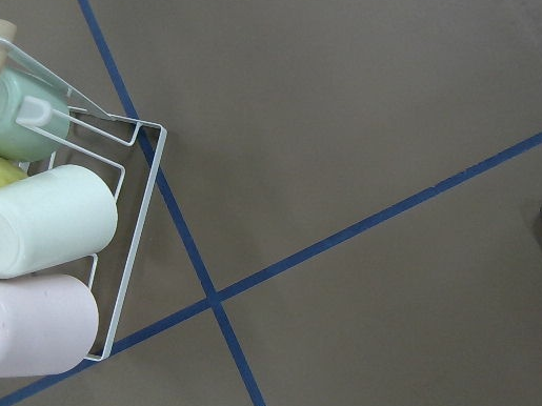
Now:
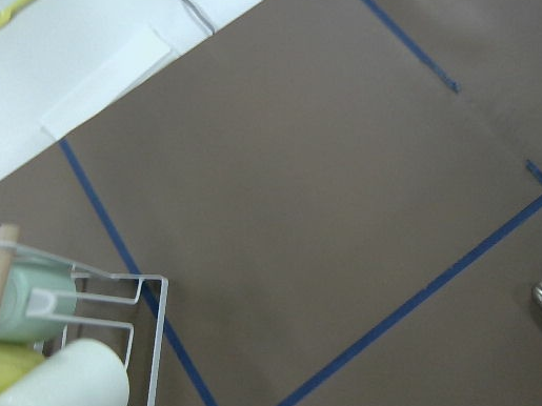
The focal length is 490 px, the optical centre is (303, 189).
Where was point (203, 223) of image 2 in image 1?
[213, 78]
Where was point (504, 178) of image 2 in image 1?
[539, 90]
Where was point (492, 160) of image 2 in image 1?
[531, 69]
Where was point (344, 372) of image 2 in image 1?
[335, 253]
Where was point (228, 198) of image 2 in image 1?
[245, 56]
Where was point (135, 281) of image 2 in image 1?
[132, 125]
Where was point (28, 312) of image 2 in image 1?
[19, 119]
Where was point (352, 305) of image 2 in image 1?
[355, 189]
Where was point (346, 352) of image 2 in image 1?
[340, 234]
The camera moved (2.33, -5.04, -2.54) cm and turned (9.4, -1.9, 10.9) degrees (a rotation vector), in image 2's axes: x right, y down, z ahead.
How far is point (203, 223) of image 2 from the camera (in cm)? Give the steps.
In image 1: (213, 78)
Lens distortion: small
Without the rotation = (213, 78) rotated by (-9.4, 1.9, -10.9) degrees = (220, 177)
Disparity in y = 177 − 223 = -46 px
Pixels from centre = 177 − 189 = -12 px
Depth = (focal length × move down − pixels from centre × move ahead) ÷ disparity = (490 × (-5.04) − (-12) × (-2.54)) ÷ (-46) = (-2469.6 − 30.48) ÷ (-46) = -2500.08 ÷ (-46) = 54.3 cm
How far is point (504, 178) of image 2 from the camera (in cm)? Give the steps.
In image 1: (539, 90)
Lens distortion: small
Without the rotation = (539, 90) rotated by (-9.4, 1.9, -10.9) degrees = (537, 127)
Disparity in y = 127 − 178 = -51 px
Pixels from centre = 127 − 189 = -62 px
Depth = (focal length × move down − pixels from centre × move ahead) ÷ disparity = (490 × (-5.04) − (-62) × (-2.54)) ÷ (-51) = (-2469.6 − 157.48) ÷ (-51) = -2627.08 ÷ (-51) = 51.5 cm
